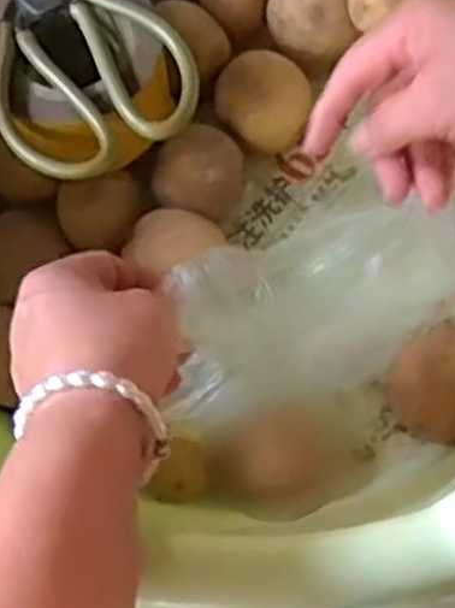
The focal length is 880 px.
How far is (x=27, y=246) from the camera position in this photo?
1.844ft

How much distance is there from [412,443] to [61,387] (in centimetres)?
29.2

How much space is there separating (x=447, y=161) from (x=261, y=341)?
140 mm

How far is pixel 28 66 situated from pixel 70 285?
0.731 ft

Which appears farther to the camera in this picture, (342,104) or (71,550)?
(342,104)

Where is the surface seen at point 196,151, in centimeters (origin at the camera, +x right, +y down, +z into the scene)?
(-1.9, -9.7, 57.7)

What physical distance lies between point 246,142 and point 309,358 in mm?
172

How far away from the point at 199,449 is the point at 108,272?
14.8 centimetres

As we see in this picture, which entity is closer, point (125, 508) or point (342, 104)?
point (125, 508)

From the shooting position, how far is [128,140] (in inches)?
19.95

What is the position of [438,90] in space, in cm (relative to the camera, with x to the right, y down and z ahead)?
(8.7, -8.7, 37.0)

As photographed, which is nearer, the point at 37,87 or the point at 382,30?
the point at 382,30

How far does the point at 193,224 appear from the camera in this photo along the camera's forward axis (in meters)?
0.56

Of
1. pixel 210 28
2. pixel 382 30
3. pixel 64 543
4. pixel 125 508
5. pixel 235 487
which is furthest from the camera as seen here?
pixel 210 28

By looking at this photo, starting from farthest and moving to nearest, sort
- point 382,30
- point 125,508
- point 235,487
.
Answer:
point 235,487
point 382,30
point 125,508

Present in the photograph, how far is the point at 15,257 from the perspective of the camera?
56.3cm

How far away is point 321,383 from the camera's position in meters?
0.52

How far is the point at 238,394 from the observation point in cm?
49.6

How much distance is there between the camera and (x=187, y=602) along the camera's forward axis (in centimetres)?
31.9

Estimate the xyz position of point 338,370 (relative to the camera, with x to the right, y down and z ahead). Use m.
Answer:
(0.066, 0.040, 0.521)

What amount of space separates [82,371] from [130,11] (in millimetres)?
298

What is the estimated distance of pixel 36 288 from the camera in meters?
0.36

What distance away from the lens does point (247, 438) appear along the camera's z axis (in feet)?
1.64
